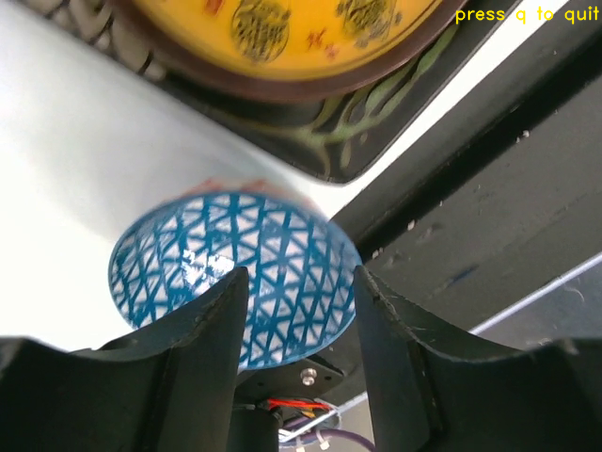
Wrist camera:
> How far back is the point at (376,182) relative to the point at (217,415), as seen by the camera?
roughly 4.8 in
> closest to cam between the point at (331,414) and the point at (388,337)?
the point at (388,337)
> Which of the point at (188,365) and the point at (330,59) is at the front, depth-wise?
the point at (188,365)
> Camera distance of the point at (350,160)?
roughly 6.5 in
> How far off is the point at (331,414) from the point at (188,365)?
roughly 13.3 in
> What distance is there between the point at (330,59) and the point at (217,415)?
roughly 5.2 in
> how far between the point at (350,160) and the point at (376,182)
roughly 2.2 in
